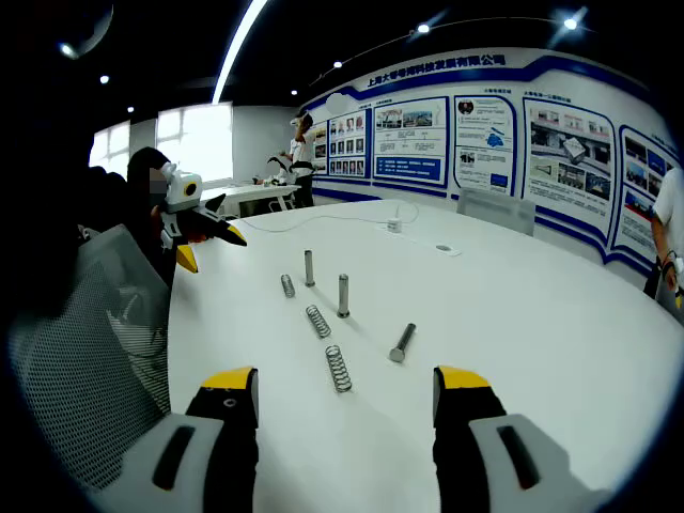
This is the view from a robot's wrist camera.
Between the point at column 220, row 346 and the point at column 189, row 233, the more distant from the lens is the point at column 189, row 233.
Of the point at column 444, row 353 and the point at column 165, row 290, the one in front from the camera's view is the point at column 444, row 353.
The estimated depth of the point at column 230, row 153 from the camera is 143.3 inches.
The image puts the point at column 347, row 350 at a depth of 9.1 inches.
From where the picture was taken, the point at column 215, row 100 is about 113.9 inches away.
